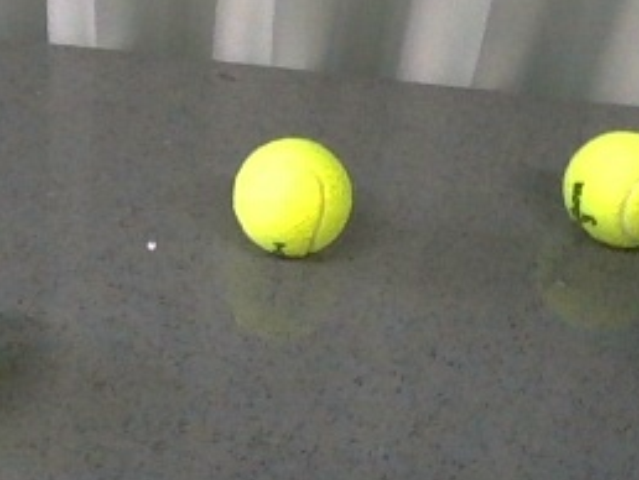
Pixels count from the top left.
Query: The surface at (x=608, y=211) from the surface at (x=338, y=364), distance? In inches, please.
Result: 7.7 inches
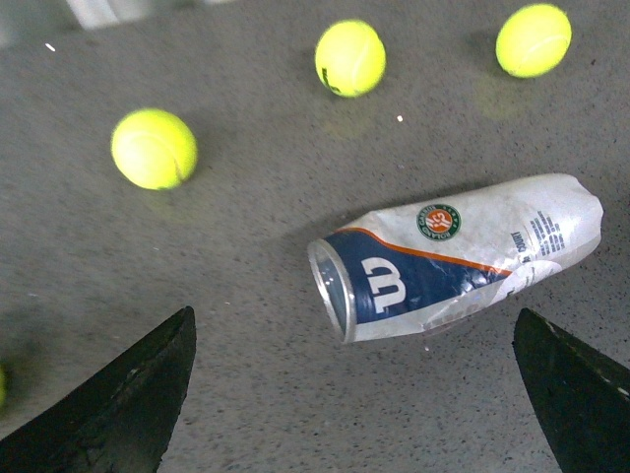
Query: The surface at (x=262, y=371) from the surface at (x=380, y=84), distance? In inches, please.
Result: 12.2 inches
